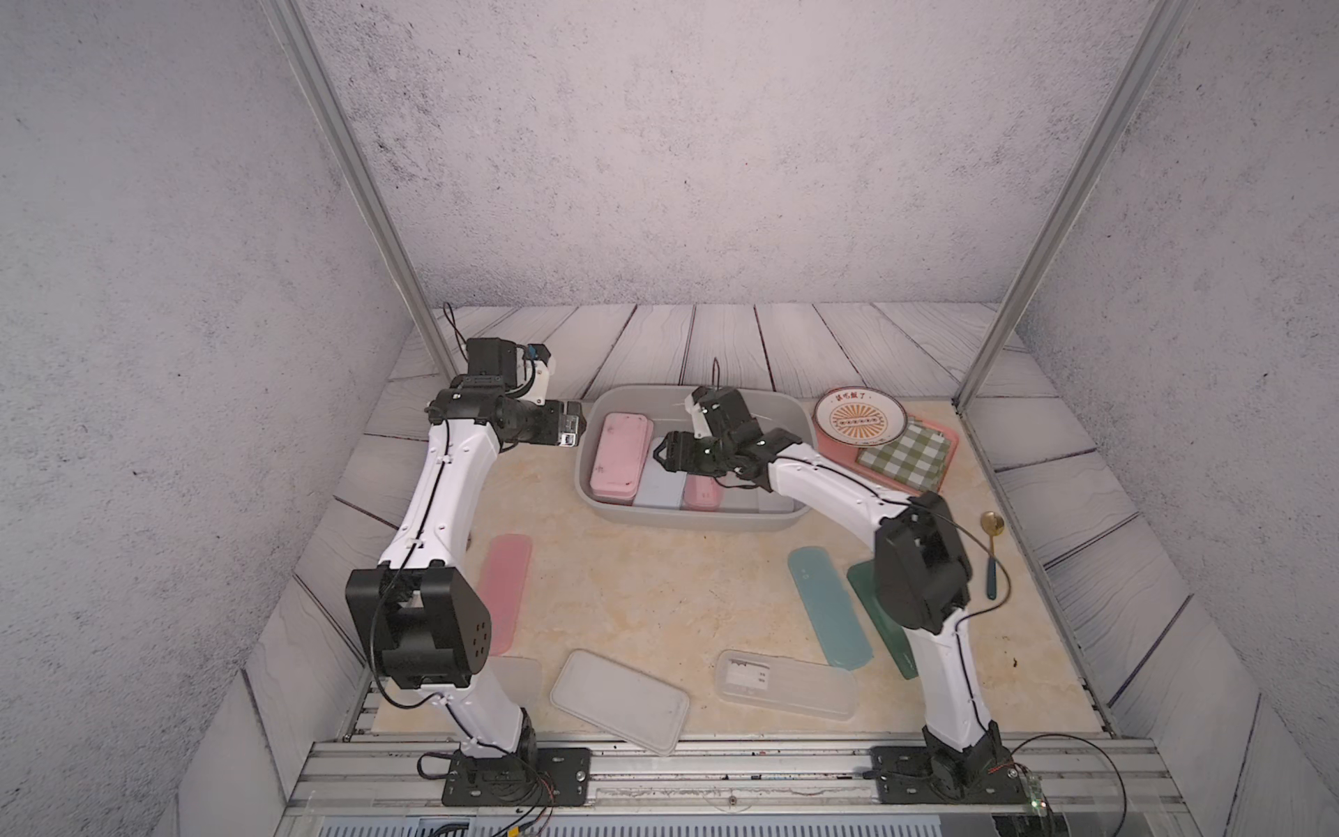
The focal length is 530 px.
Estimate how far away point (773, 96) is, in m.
0.801
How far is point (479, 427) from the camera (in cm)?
56.8
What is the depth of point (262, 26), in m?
0.692
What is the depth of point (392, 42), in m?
0.747
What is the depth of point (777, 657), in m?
0.852
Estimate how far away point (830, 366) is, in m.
1.207
